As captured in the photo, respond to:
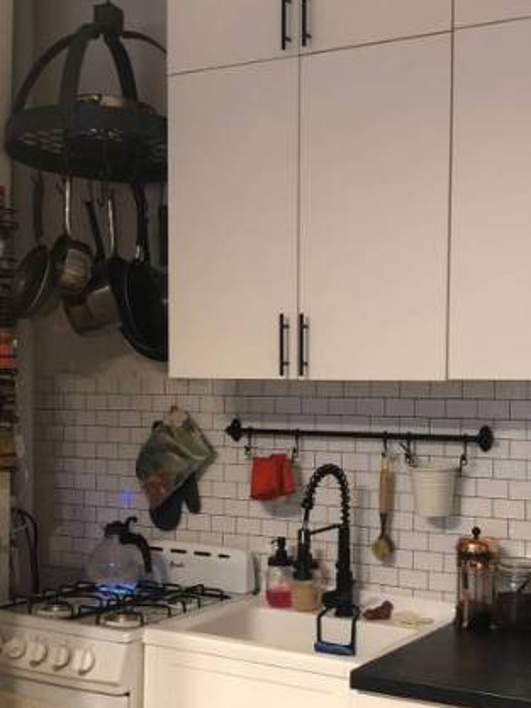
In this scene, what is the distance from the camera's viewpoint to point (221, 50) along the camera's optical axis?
275 cm

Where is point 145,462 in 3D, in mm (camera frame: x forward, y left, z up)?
(3195, 364, -329)

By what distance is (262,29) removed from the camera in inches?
106

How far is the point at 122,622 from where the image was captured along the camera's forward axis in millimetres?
2616

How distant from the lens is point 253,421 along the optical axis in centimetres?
306

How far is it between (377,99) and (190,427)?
3.72 feet

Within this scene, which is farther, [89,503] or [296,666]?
[89,503]

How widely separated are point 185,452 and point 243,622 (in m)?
0.55

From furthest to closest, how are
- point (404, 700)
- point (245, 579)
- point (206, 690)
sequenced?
1. point (245, 579)
2. point (206, 690)
3. point (404, 700)

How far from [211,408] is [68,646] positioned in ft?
2.74

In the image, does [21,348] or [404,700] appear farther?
[21,348]

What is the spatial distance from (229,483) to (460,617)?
2.75ft

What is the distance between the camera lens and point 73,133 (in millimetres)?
2804

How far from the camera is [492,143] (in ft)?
7.81

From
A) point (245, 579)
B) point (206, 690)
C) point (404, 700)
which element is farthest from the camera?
point (245, 579)

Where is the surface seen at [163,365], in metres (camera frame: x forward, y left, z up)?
(3.23, 0.31, -0.04)

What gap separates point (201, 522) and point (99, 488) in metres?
0.40

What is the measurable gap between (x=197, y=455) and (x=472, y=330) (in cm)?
106

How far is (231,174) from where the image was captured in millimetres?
2726

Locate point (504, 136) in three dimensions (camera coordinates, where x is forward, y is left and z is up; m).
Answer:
(2.37, -0.53, 0.48)

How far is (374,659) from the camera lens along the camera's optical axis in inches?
88.0

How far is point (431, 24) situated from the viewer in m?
2.46

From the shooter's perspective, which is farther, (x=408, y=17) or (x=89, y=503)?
(x=89, y=503)
